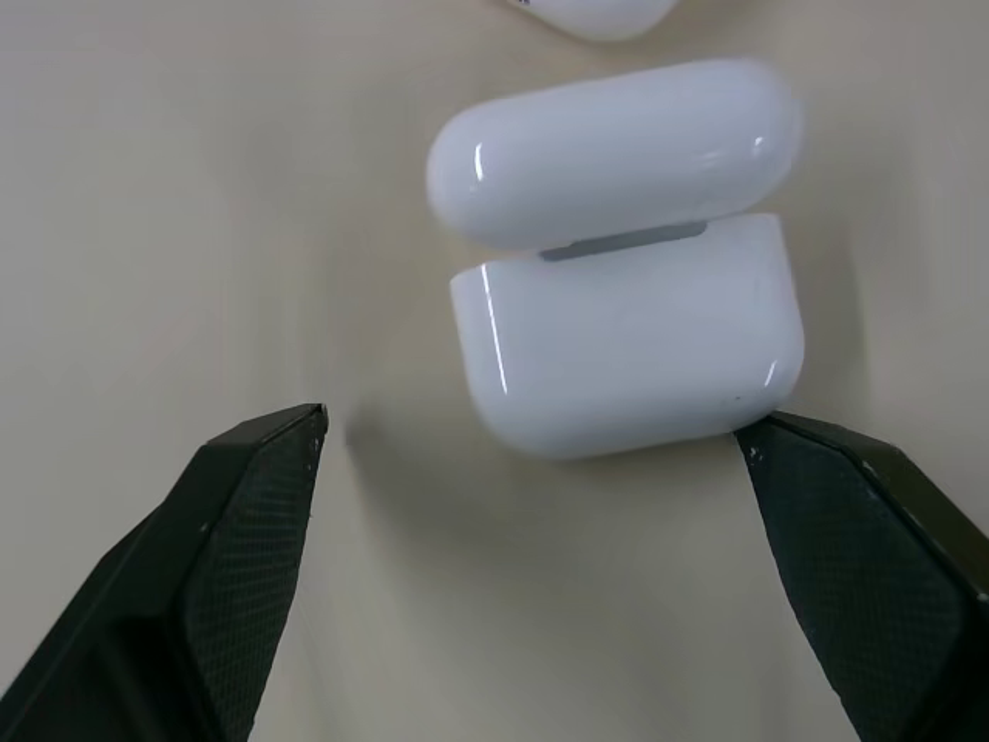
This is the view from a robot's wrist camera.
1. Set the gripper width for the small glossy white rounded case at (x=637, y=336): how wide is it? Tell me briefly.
Looks like 4.8cm.
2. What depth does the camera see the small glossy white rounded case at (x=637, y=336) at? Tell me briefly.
Close to 8.5cm.
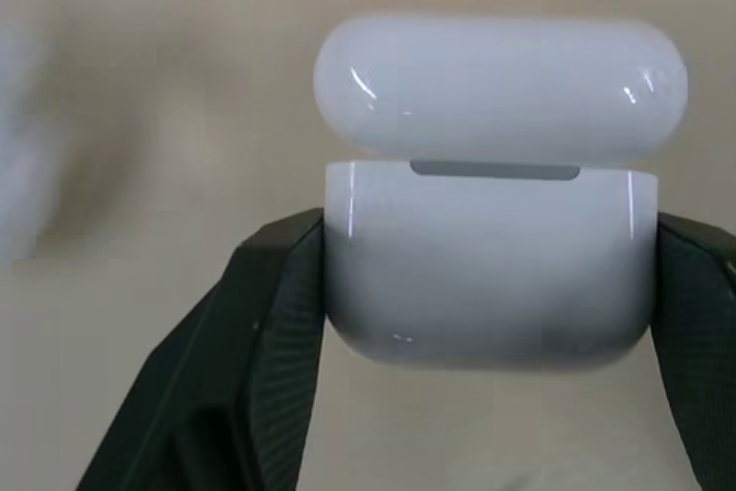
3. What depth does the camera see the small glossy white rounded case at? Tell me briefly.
Close to 8.2cm.
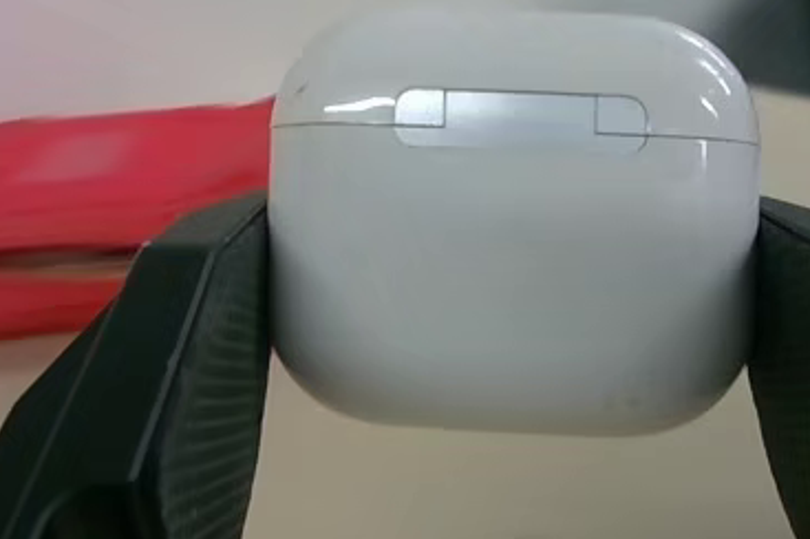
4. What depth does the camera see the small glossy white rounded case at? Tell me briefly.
Close to 8.7cm.
